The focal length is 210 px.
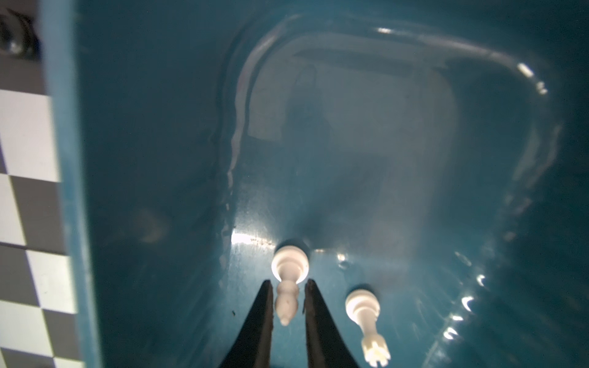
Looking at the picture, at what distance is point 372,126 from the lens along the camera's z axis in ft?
0.303

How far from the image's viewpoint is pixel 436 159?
94 millimetres

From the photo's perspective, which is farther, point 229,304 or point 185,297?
point 229,304

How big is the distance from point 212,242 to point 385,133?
0.097 m

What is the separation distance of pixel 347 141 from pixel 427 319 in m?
0.107

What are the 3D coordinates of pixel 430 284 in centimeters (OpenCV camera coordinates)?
(7.7, 5.6, 11.1)

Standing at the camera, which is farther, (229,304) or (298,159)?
(229,304)

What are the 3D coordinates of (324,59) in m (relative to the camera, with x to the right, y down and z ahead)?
(0.016, -0.045, 0.087)

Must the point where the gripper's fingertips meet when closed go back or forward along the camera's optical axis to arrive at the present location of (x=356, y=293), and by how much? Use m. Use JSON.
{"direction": "forward", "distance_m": 0.020}

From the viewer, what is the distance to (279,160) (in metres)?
0.099

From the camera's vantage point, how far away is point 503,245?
99 mm

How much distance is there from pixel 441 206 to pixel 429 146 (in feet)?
0.095

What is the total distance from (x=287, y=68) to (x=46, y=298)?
172mm

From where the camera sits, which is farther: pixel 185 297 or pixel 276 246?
pixel 276 246

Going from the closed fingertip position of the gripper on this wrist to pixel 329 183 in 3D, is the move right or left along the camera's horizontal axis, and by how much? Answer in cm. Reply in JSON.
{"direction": "right", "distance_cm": 2.2}

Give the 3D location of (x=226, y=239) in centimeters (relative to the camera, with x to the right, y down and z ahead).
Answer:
(-3.3, 3.3, 11.1)

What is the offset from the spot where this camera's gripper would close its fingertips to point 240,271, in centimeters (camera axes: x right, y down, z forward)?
(-2.5, 0.2, 2.3)

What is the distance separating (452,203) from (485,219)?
0.018 m

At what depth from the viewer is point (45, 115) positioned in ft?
0.286

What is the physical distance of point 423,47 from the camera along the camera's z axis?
0.082m

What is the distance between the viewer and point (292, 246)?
11.0cm

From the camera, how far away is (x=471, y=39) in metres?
0.078

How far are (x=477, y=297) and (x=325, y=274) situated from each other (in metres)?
0.079

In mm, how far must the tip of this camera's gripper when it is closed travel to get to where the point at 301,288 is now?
28

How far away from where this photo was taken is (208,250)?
0.339 feet
